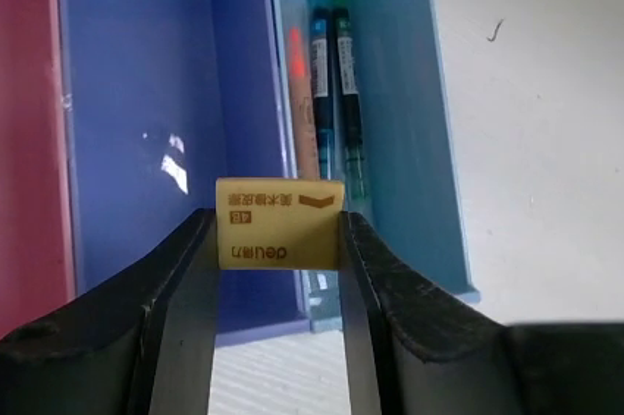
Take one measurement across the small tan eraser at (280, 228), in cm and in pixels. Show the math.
True size ~ 2.3 cm
Edge pixels: (280, 179), (280, 269)
Size in the image = 269 - 179 = 90 px
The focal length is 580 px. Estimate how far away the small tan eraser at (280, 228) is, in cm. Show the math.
Distance from the camera = focal length * true size / size in the image = 580 * 2.3 / 90 = 14.8 cm
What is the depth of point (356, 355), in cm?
10.6
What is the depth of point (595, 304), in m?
0.35
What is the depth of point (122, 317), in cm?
8.0
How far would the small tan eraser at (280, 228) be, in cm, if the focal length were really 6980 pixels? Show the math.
Distance from the camera = focal length * true size / size in the image = 6980 * 2.3 / 90 = 178.4 cm
